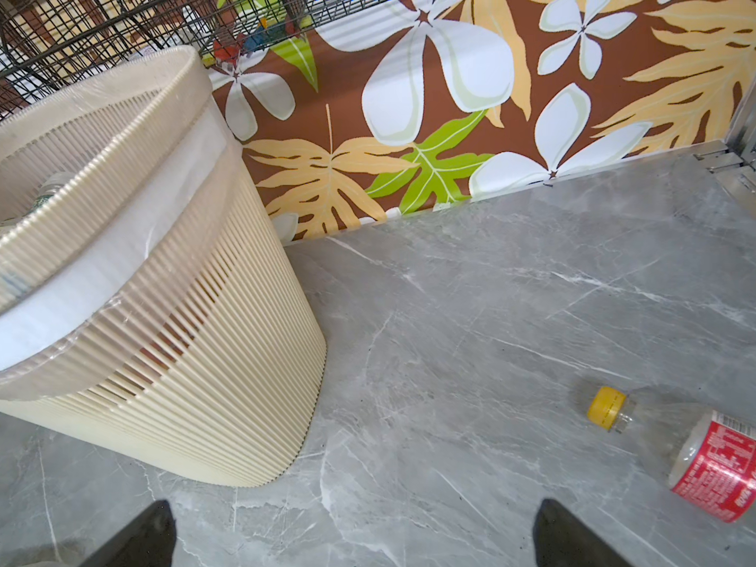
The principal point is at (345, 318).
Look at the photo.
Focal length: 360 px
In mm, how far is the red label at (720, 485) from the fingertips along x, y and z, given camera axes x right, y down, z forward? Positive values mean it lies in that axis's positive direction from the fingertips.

[232, 48, 128]

